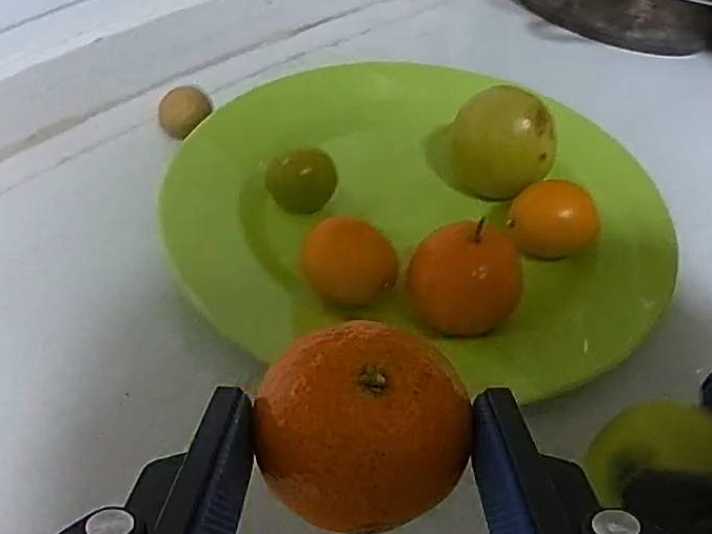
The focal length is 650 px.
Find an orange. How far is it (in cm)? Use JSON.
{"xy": [359, 415], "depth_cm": 10.4}
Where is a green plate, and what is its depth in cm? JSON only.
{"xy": [377, 115], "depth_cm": 33.0}
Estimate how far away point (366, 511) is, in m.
0.10
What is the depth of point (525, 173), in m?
0.27
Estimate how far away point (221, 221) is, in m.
0.25
